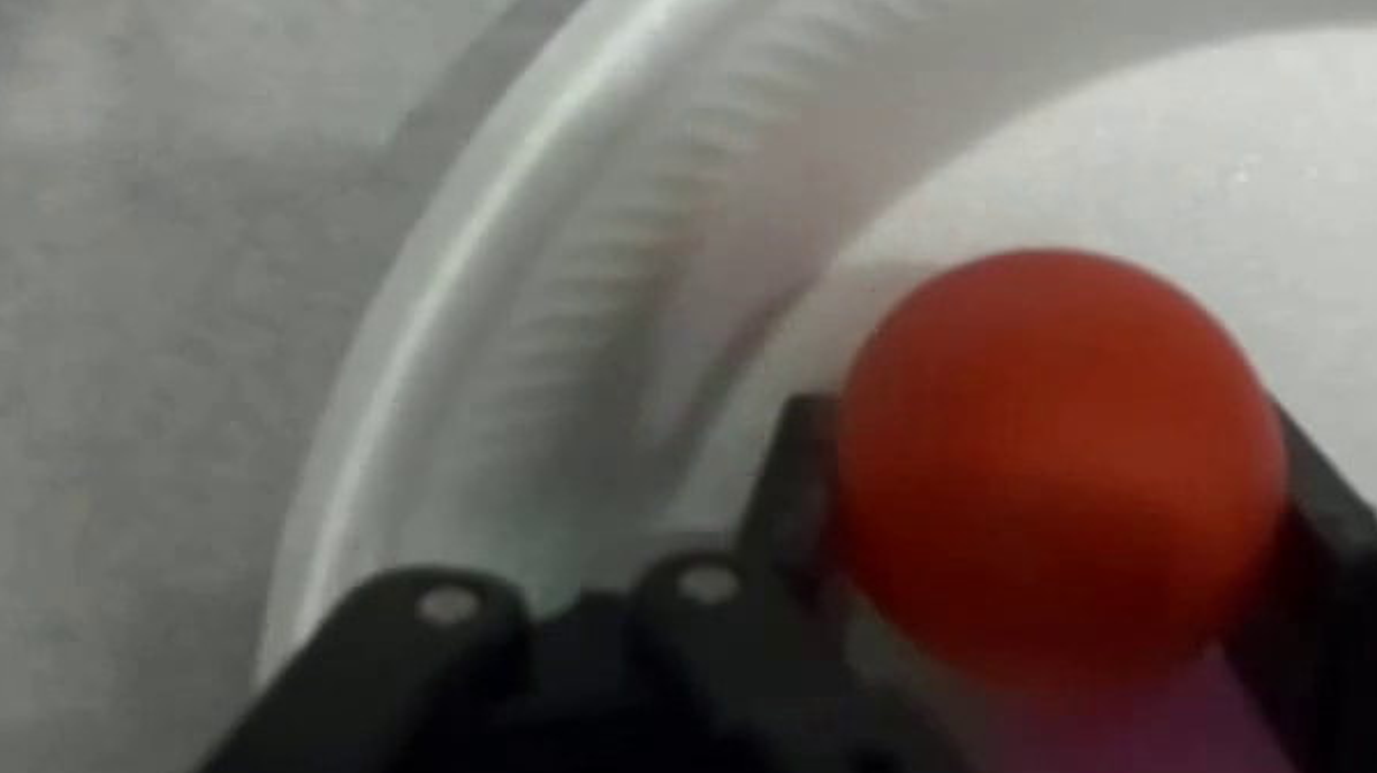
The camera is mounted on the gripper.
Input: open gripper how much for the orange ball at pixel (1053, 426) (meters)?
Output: 0.038 m
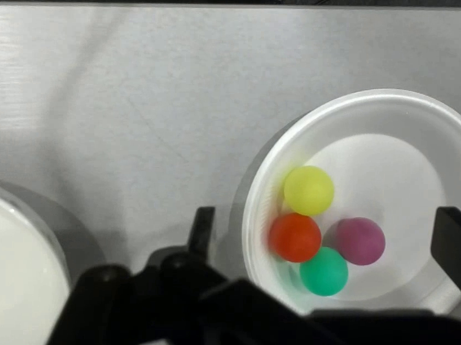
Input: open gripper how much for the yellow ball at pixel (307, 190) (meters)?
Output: 0.038 m
